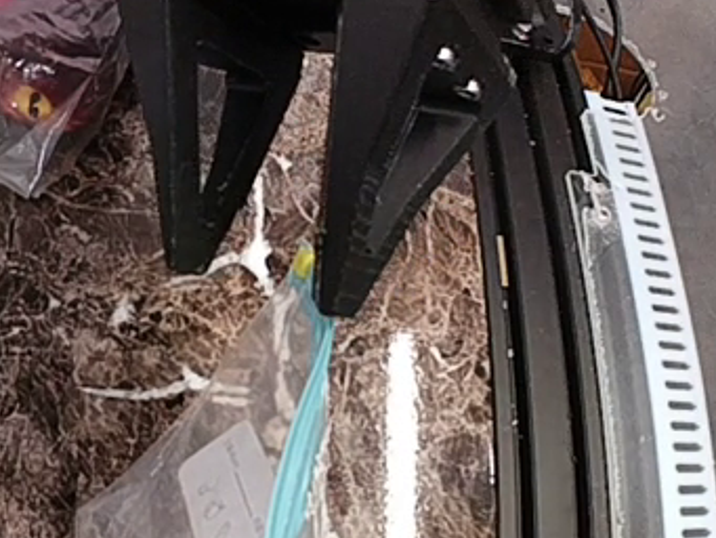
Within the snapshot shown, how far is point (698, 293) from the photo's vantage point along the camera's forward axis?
0.38 m

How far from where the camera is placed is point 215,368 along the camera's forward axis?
11.73 inches

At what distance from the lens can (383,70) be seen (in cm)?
14.2

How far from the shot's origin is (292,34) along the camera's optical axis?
0.20 m

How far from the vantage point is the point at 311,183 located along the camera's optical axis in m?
0.36

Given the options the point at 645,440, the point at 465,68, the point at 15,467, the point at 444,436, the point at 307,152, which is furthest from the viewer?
the point at 307,152

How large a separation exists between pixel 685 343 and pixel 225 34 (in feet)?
0.98

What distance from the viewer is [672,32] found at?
51.2cm

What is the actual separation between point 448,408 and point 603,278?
0.12m

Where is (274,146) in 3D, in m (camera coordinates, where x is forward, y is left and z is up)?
(0.364, 0.042, 0.063)

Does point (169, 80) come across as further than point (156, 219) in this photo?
No

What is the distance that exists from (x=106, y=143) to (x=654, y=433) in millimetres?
309

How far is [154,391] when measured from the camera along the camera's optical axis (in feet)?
0.94

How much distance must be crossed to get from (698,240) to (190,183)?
337 millimetres

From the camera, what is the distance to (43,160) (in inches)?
11.14

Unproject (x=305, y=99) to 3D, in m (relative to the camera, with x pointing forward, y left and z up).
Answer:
(0.385, 0.027, 0.092)

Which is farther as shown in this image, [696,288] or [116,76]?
[696,288]

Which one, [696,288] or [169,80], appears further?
[696,288]

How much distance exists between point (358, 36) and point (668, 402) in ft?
0.92

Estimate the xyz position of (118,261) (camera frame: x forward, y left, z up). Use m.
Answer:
(0.312, 0.107, 0.004)

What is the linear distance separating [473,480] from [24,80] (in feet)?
0.85

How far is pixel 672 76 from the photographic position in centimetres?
48.1

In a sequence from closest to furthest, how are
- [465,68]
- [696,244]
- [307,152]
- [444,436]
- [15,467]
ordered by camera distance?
1. [465,68]
2. [15,467]
3. [444,436]
4. [307,152]
5. [696,244]
